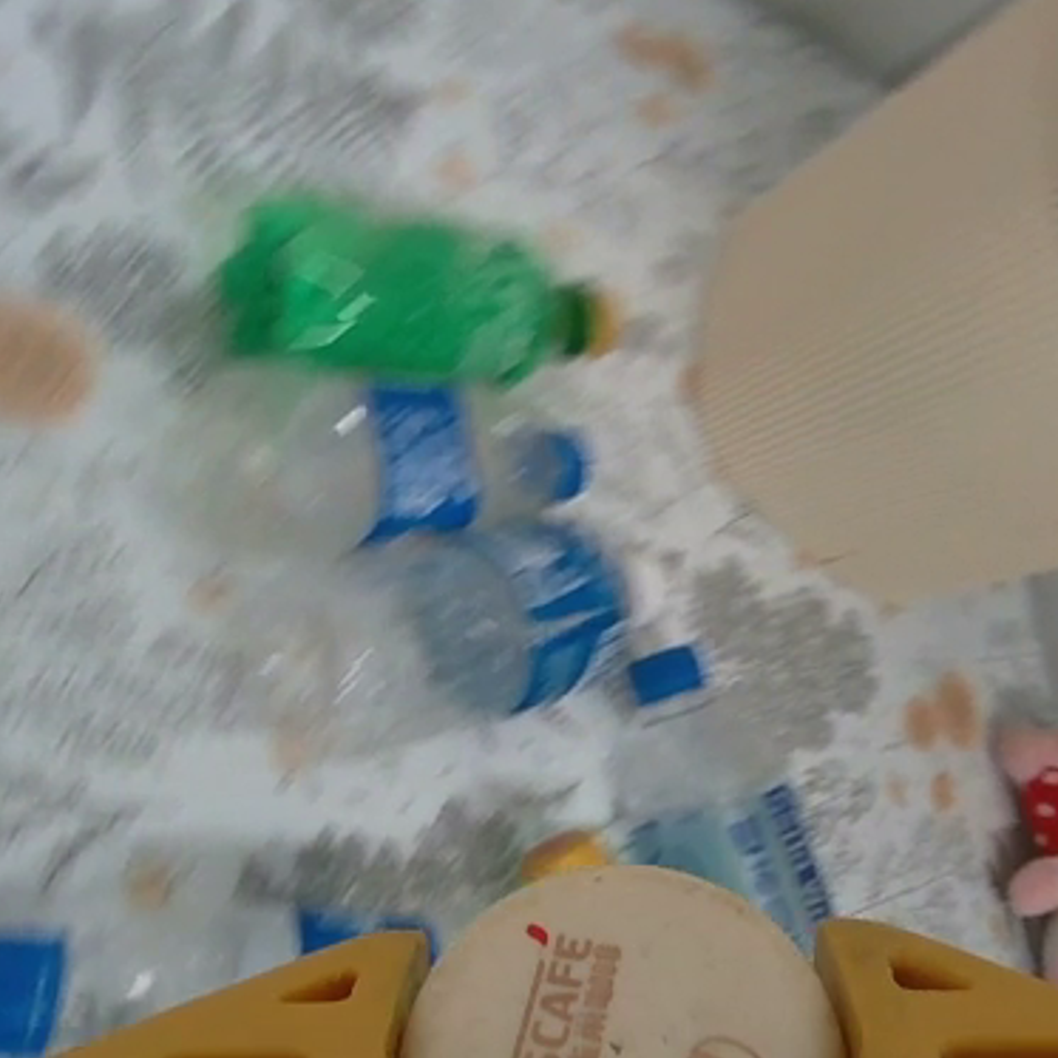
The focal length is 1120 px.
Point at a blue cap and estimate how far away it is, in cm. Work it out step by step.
Position in the image: (18, 988)
Endpoints: (8, 1055), (23, 934)
Apparent size = √((23 − 8)² + (1055 − 934)²) = 122 px
Real size ≈ 2.7 cm
Distance from the camera = focal length × real size / apparent size = 1120 × 2.7 / 122 = 24.8 cm
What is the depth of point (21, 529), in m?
0.323
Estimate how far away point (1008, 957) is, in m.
0.610
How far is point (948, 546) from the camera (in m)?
0.539
